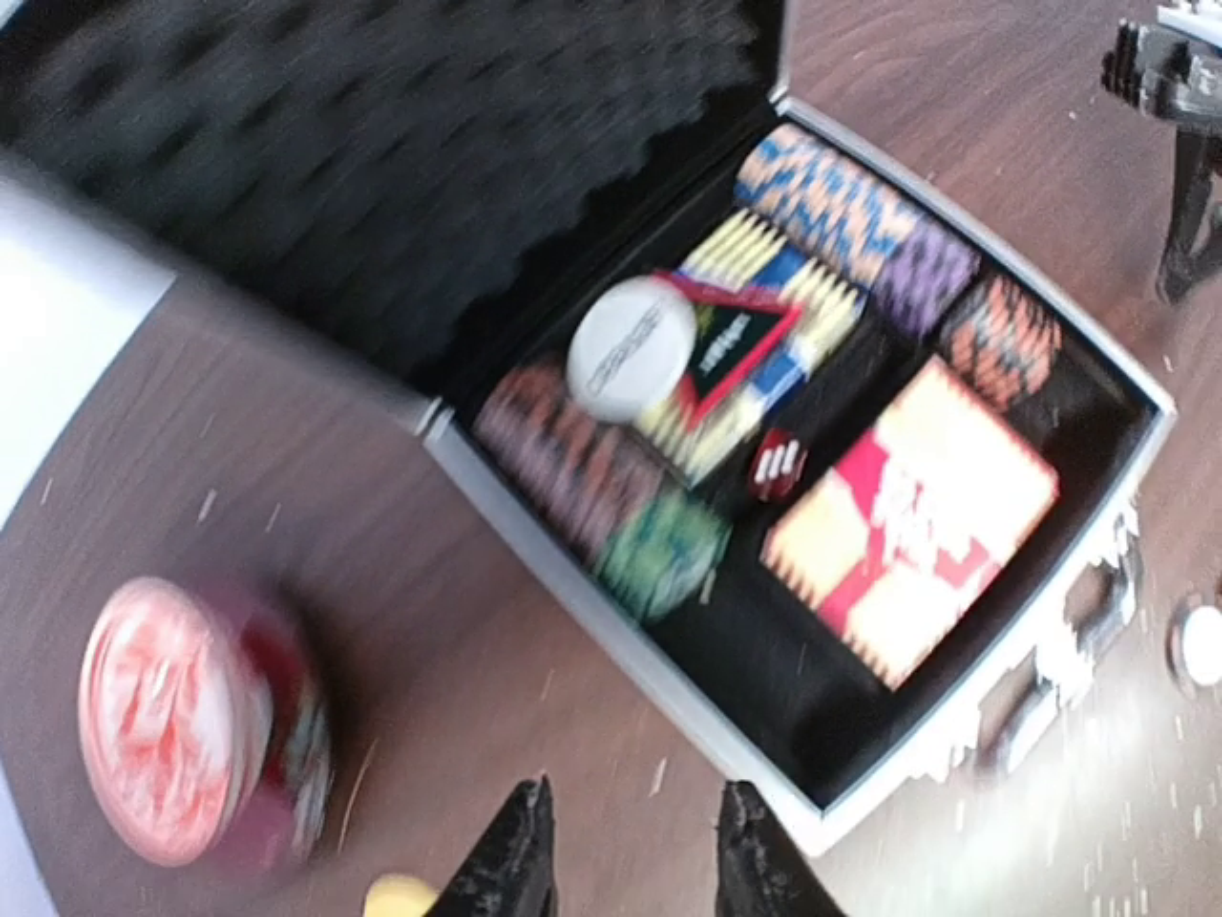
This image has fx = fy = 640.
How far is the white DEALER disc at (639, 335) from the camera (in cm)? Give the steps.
Real span ~ 5.4 cm
Opposite edges: (596, 415), (667, 284)
Span in pixels = sqrt((667 - 596)**2 + (415 - 284)**2) = 149 px
Depth = focal length * real span / span in pixels = 640 * 5.4 / 149 = 23.2 cm
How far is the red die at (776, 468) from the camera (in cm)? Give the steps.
Real span ~ 2.5 cm
Opposite edges: (764, 498), (791, 433)
Span in pixels = sqrt((791 - 764)**2 + (498 - 433)**2) = 70 px
Depth = focal length * real span / span in pixels = 640 * 2.5 / 70 = 22.9 cm
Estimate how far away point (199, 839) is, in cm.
19.4
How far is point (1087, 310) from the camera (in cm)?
22.6
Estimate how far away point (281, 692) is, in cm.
25.4
